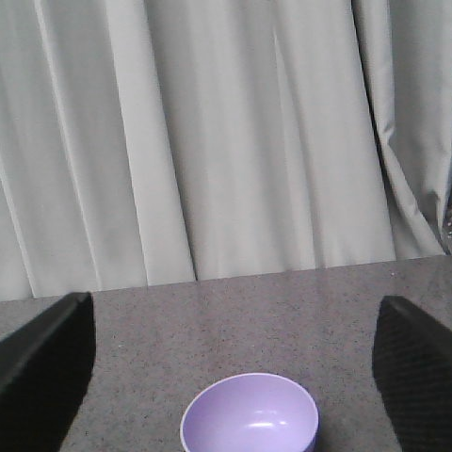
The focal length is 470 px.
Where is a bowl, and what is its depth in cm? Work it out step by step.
Location: (249, 411)
Edge pixels: (185, 412), (317, 412)
Size in pixels = 317 - 185 = 132 px
Physical size ~ 13.3 cm
Depth = focal length * physical size / size in pixels = 470 * 13.3 / 132 = 47.4 cm
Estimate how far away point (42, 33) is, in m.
0.789
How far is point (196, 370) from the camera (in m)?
0.640
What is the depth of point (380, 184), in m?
0.840
